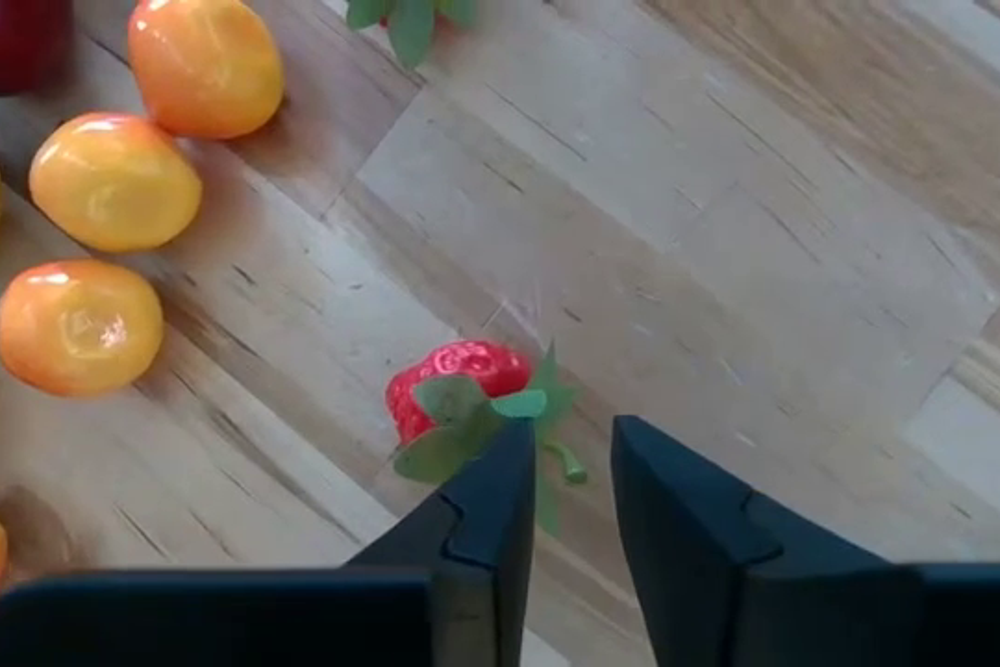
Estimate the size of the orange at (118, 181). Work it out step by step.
Physical size ≈ 3.0 cm
Edge pixels: (67, 233), (167, 133)
Size in pixels = sqrt((167 - 67)^2 + (233 - 133)^2) = 141 px
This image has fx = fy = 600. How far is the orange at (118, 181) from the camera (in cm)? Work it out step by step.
Distance = focal length * physical size / size in pixels = 600 * 3.0 / 141 = 12.8 cm
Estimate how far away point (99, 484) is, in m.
0.152
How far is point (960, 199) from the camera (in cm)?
13.3
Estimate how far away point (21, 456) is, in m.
0.154
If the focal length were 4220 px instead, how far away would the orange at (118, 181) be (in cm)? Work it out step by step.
Distance = focal length * physical size / size in pixels = 4220 * 3.0 / 141 = 89.8 cm
